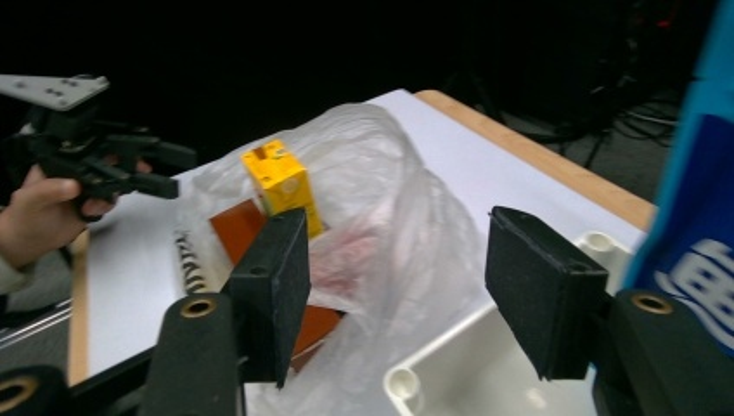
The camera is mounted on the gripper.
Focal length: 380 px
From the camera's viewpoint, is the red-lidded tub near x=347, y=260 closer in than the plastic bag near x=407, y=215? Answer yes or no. Yes.
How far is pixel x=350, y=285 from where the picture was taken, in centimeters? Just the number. 20.6
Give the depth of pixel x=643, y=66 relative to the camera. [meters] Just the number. 1.637
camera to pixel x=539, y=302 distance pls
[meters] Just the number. 0.077
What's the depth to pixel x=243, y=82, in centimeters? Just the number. 119.3
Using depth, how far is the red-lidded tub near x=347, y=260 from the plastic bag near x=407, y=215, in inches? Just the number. 2.3
